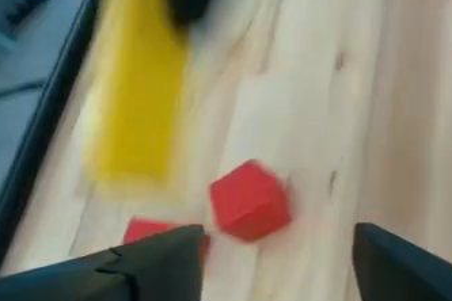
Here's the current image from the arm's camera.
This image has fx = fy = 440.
Does the red block seen at (249, 193) measure wider than 0.06 m across?
(a) No (b) Yes
a
